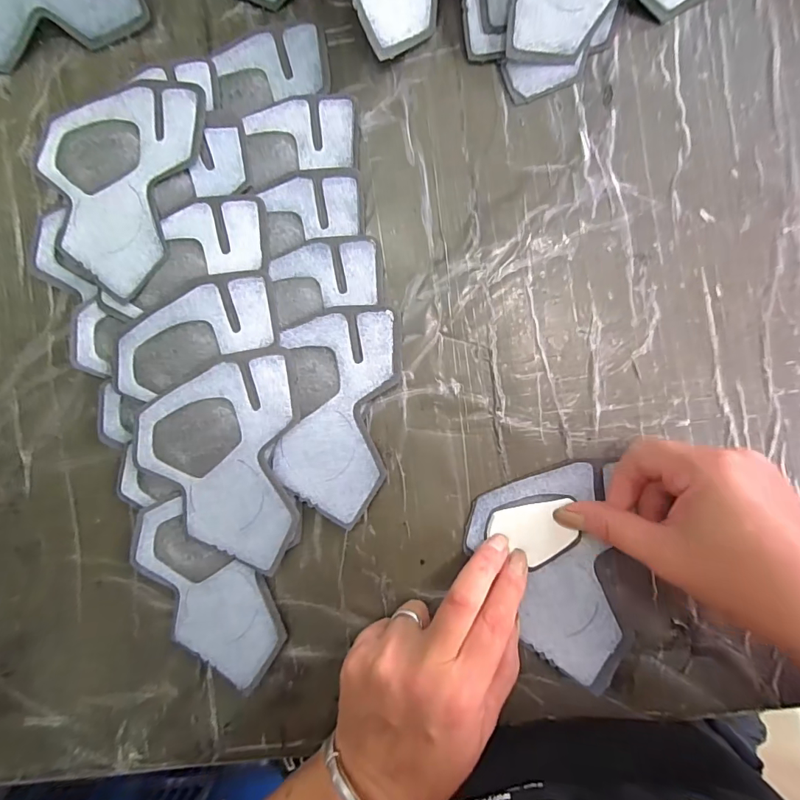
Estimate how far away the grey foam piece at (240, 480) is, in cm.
27.4
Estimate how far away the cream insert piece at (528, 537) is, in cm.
26.6
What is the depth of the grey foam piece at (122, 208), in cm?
28.0
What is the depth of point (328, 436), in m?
0.272
